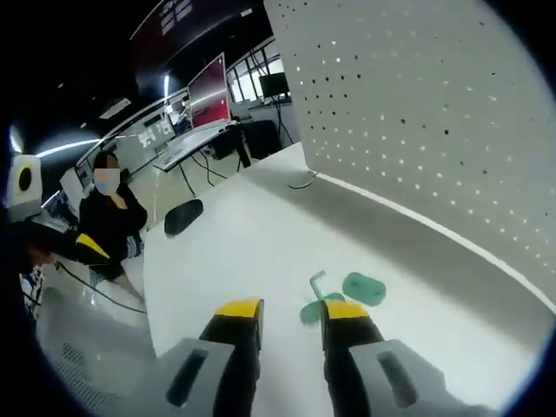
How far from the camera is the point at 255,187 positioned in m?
0.377

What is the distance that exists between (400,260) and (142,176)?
21.478ft

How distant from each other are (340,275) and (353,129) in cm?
18.7

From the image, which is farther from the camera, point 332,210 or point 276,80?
point 276,80

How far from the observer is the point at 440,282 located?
136 millimetres

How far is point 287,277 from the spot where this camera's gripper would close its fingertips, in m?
0.073

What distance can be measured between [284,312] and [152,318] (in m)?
0.196

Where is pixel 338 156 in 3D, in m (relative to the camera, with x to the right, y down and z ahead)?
(0.077, -0.090, 0.273)

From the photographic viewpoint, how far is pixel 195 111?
2.019 ft

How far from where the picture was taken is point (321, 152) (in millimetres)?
300

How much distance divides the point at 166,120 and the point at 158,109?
20.46 inches

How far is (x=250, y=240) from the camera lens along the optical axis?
0.846 ft

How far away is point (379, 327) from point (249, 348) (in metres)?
0.130

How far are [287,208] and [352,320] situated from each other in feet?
0.761

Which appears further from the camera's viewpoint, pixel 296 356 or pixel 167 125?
pixel 167 125

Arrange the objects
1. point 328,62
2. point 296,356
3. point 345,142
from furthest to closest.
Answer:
point 345,142
point 328,62
point 296,356

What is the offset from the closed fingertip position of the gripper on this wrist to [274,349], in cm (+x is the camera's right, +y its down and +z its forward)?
(-2.5, 7.0, 0.8)

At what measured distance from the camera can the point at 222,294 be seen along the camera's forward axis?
19.5cm

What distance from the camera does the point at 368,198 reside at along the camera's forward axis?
0.872 ft

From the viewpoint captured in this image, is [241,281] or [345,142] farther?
[345,142]

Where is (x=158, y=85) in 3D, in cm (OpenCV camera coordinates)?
(-401.5, -393.9, 348.7)

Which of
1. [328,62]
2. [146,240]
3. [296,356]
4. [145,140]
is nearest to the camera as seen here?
[296,356]

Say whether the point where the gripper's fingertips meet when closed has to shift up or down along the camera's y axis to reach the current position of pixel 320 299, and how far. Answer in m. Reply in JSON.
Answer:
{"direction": "down", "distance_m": 0.029}

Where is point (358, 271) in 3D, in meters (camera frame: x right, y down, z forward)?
(0.074, 0.062, 0.181)

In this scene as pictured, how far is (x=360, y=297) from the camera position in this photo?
0.155m

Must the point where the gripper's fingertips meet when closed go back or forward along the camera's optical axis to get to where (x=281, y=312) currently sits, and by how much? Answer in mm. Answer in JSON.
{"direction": "forward", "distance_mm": 39}

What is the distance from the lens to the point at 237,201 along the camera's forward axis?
348 mm
